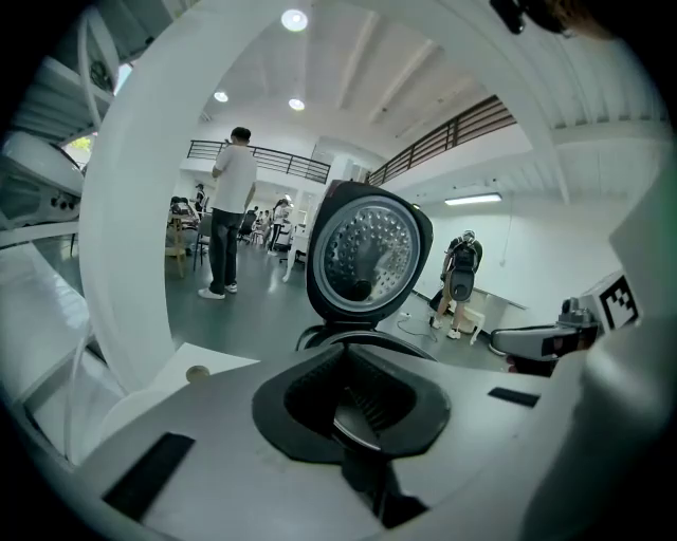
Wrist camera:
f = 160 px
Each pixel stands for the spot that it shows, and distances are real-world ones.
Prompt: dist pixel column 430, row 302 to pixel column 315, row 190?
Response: 487.7 cm

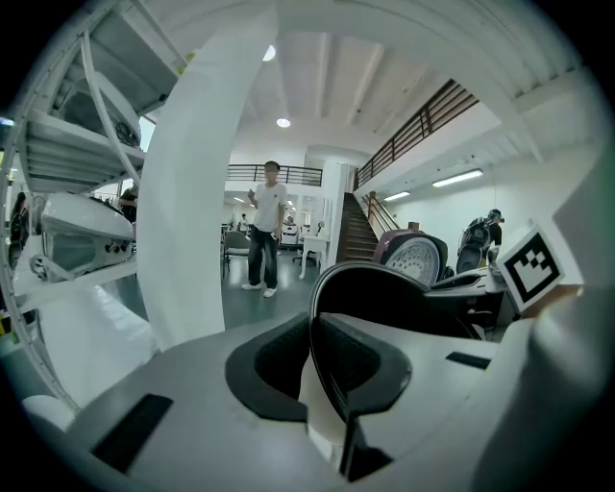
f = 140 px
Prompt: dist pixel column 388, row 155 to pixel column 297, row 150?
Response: 356.4 cm

